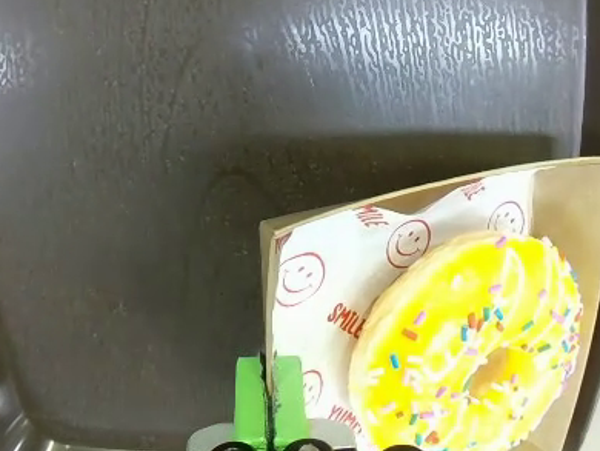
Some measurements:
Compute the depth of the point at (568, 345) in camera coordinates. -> About 7.2 inches
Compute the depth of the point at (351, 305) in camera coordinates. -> About 6.4 inches
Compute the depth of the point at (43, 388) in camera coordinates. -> About 9.4 inches
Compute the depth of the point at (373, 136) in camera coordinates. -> About 7.7 inches
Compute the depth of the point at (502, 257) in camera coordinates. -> About 6.5 inches
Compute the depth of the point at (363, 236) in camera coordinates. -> About 6.1 inches
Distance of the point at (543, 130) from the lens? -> About 7.7 inches
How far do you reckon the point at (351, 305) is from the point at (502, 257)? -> About 1.9 inches
